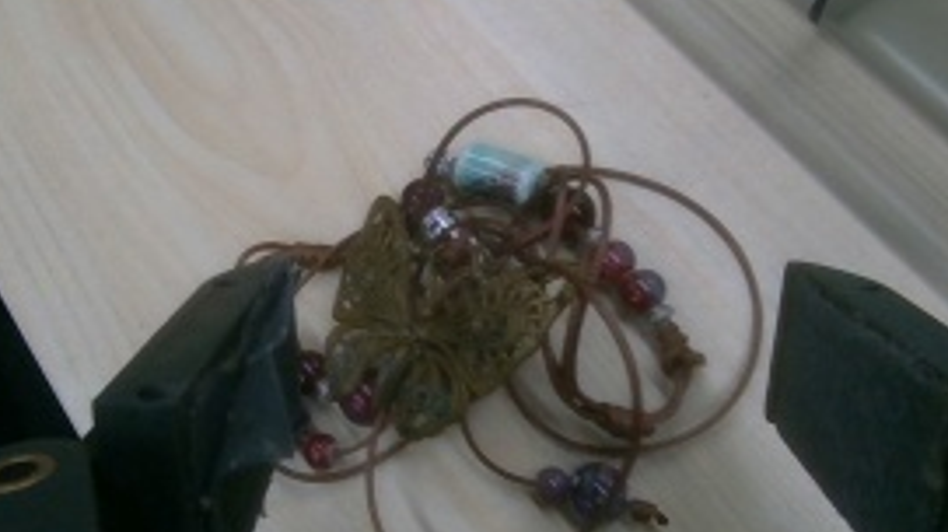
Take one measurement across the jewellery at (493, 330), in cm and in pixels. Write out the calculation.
True size ~ 6.7 cm
Edges: (406, 189), (610, 520)
Apparent size = sqrt((610 - 406)**2 + (520 - 189)**2) = 389 px
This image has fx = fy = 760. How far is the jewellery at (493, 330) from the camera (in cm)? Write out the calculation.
Depth = focal length * true size / apparent size = 760 * 6.7 / 389 = 13.1 cm
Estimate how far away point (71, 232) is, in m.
0.158
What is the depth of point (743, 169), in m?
0.141
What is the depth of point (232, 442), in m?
0.078
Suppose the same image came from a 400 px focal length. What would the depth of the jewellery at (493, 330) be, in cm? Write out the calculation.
Depth = focal length * true size / apparent size = 400 * 6.7 / 389 = 6.9 cm
